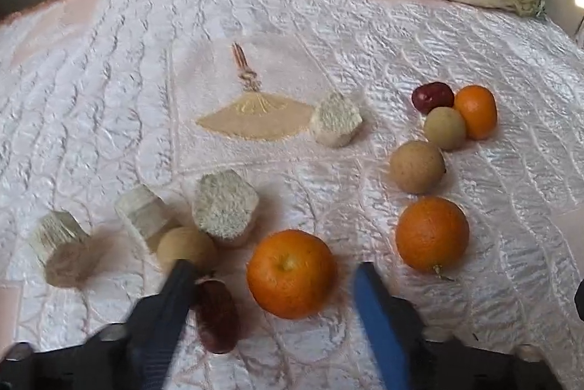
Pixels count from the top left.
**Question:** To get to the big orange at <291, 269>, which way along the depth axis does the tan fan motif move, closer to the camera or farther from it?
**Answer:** closer

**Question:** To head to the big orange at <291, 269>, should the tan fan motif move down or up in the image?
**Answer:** down

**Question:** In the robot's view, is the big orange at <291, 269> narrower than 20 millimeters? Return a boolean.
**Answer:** false

